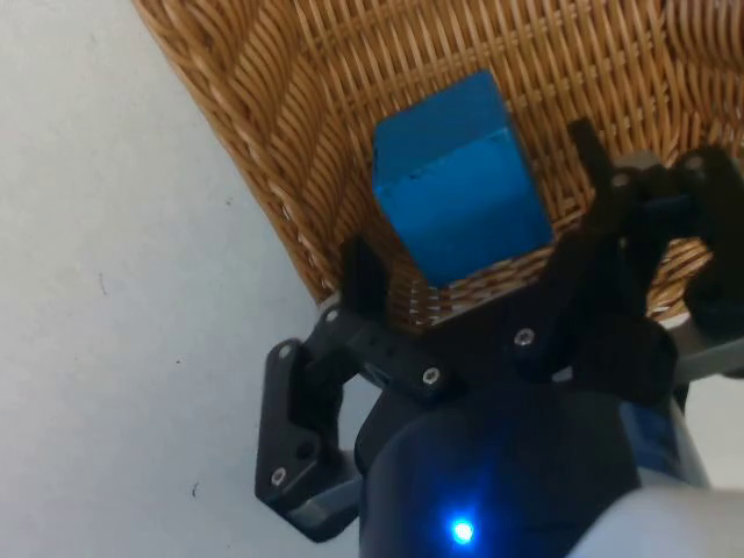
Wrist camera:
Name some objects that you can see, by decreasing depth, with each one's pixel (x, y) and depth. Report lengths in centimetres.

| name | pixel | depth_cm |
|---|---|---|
| brown wicker basket | [297, 92] | 25.6 |
| blue cube | [452, 178] | 23.7 |

